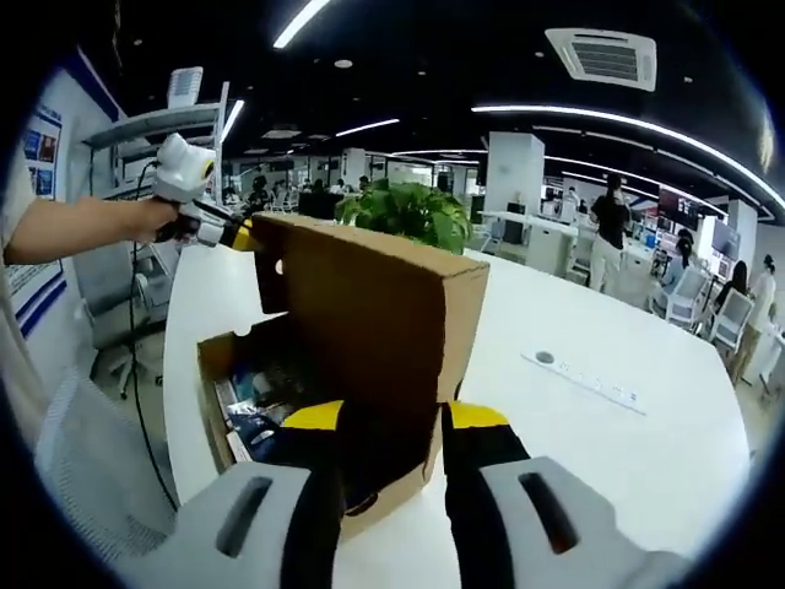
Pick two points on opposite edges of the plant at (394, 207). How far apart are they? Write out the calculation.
Real size ≈ 34.4 cm
Edges: (351, 196), (470, 226)
Size in pixels = √((470 - 351)² + (226 - 196)²) = 123 px
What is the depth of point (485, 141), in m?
5.05
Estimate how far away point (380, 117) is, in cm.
461.6
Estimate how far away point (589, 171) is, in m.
4.30
